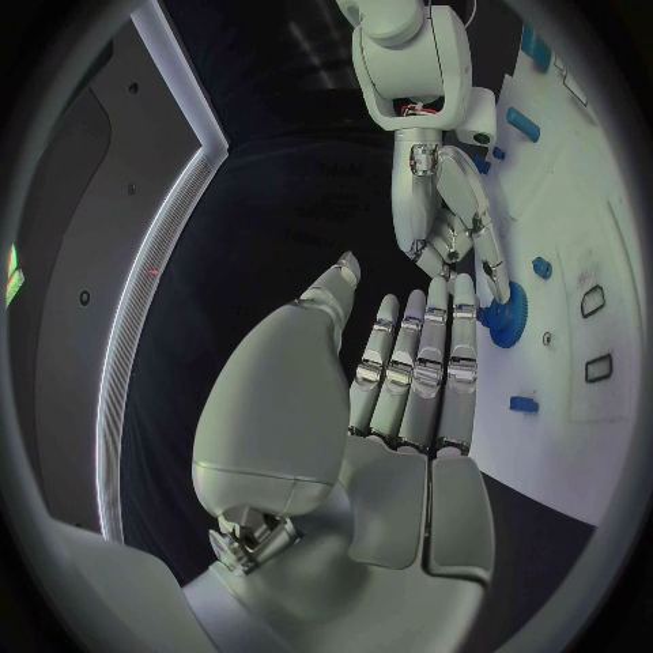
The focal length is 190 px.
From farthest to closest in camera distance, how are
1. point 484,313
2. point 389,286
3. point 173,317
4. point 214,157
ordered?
point 214,157 > point 173,317 > point 389,286 > point 484,313

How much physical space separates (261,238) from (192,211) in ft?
2.779

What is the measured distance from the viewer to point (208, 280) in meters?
0.838

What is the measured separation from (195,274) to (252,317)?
52.8 centimetres

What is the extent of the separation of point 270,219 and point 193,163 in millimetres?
1005

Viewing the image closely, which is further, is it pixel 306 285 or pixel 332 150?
pixel 332 150

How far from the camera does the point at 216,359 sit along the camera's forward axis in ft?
2.322

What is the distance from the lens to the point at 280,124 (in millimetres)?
1133

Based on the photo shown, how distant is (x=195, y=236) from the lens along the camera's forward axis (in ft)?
3.238

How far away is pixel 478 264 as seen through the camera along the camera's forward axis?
0.771 ft

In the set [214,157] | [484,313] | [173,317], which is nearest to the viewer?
[484,313]

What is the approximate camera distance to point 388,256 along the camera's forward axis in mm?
677

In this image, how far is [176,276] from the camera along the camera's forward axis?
921 millimetres

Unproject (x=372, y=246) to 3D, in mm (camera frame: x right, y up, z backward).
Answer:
(168, 259, -700)

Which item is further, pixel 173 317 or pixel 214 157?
pixel 214 157

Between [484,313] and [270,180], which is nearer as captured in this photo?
[484,313]

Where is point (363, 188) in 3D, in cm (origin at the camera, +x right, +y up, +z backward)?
(16.5, 54.5, -79.5)

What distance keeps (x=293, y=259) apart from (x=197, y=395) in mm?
653

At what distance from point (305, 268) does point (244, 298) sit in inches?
11.52

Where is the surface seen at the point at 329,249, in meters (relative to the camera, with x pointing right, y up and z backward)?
(-0.001, 0.258, -0.735)

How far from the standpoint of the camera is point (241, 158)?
46.03 inches

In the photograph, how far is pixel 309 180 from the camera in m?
0.888

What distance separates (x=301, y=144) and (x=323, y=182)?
0.468 metres
